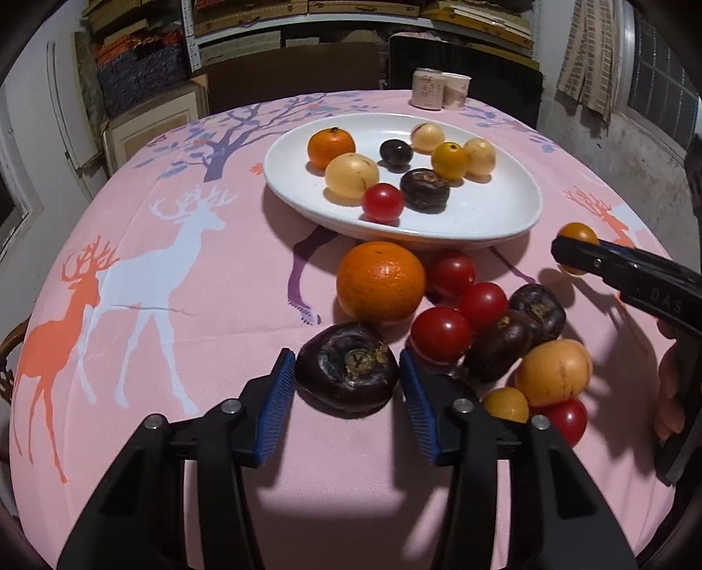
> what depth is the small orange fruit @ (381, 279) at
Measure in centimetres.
12.5 centimetres
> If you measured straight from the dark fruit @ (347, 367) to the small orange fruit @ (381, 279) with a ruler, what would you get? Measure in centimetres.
4.3 centimetres
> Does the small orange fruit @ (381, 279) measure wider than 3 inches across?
No
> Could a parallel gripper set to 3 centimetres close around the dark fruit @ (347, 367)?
No
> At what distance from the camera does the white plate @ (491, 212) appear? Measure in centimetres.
20.6 centimetres
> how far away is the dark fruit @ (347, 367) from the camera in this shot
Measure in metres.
0.114 metres
